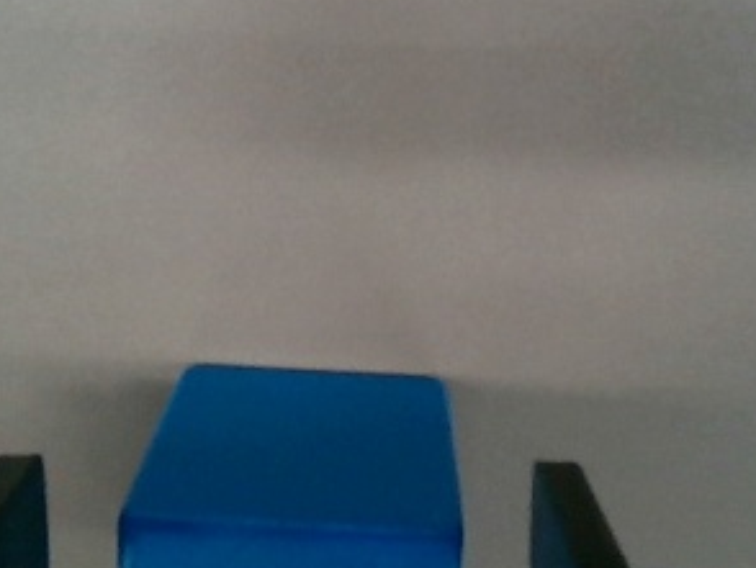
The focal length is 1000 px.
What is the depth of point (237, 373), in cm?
18.3
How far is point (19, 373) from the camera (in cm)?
18.6
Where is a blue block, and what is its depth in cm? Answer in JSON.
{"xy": [286, 559], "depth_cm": 13.8}
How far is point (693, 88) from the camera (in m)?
0.172
